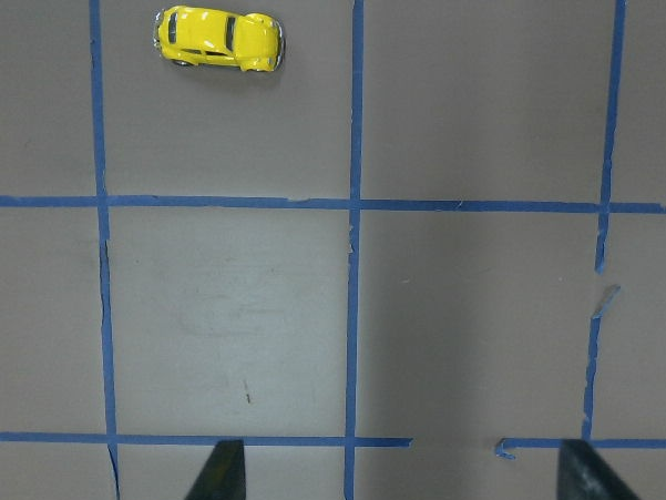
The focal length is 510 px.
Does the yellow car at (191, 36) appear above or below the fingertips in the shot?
above

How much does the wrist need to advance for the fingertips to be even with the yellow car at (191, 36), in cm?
31.0 cm

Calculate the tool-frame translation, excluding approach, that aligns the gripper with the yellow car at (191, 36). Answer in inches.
left by 6.2 in, up by 9.0 in

